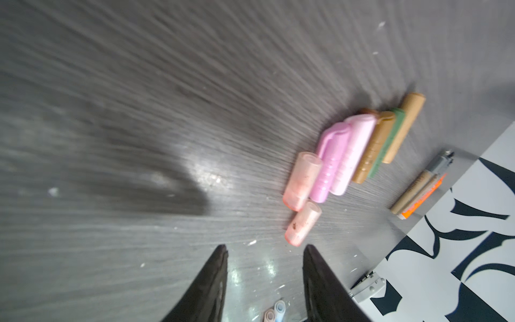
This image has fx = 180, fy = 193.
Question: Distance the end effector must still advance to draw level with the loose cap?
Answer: 1.7 inches

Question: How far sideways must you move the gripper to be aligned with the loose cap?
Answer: Right 1.3 inches

